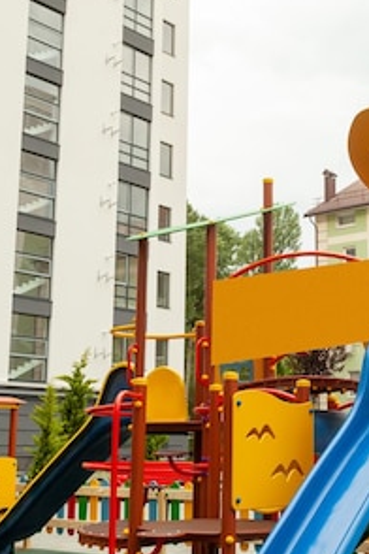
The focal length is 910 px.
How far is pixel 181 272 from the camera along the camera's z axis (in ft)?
112

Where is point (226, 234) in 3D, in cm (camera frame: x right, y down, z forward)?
(225, -225, 4790)

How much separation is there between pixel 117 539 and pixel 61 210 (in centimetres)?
2297

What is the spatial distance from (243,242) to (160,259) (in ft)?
55.4

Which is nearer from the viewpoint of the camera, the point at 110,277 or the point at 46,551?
the point at 46,551

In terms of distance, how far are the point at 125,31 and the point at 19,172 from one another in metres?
7.48

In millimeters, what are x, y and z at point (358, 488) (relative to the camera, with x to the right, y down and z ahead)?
(1123, 1365, 5811)

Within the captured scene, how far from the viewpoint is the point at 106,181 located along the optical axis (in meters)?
30.8

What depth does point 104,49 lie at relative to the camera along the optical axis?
31348 millimetres

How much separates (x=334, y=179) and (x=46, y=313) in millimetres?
21777

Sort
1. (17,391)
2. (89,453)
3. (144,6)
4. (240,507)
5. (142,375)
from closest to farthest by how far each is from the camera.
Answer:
(240,507), (142,375), (89,453), (17,391), (144,6)

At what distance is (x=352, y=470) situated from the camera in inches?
239

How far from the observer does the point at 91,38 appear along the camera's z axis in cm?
3095

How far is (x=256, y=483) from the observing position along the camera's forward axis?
6.36 meters

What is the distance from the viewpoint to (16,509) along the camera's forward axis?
10.4 meters

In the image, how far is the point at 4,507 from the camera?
45.6 ft

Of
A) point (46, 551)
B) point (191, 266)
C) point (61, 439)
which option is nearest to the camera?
point (46, 551)

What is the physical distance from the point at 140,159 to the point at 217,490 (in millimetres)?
25292

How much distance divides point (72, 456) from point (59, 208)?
808 inches

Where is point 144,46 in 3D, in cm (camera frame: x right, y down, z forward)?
(-147, -844, 3312)

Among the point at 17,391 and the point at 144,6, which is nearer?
the point at 17,391

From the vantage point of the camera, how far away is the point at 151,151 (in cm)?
3297

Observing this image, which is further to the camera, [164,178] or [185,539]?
[164,178]
